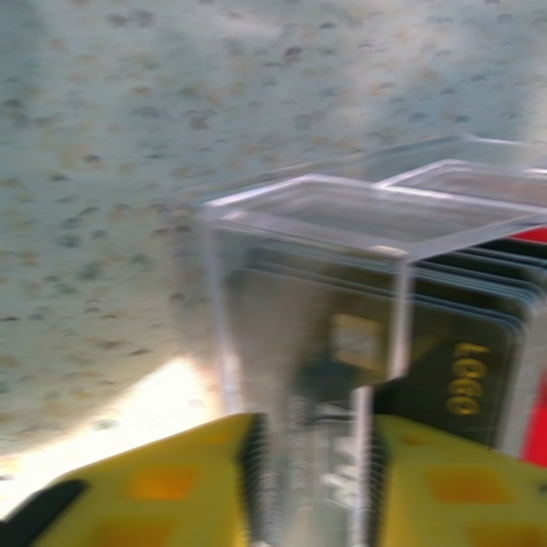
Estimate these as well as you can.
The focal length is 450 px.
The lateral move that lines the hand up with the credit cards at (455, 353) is 2.3 centimetres to the right.
